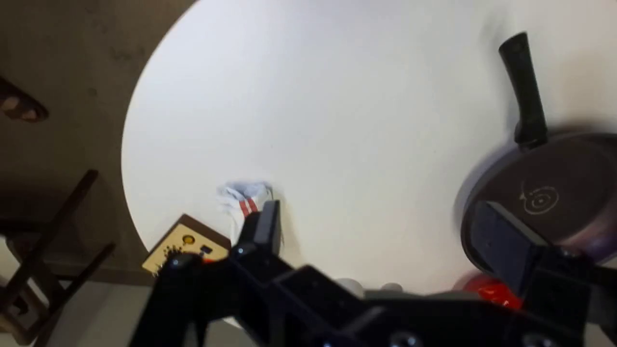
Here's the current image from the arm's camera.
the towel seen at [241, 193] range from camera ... 64.1 centimetres
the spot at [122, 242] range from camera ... 188.2 centimetres
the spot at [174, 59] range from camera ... 51.3 centimetres
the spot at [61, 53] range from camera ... 138.5 centimetres
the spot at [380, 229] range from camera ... 68.2 centimetres
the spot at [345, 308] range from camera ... 8.3 centimetres
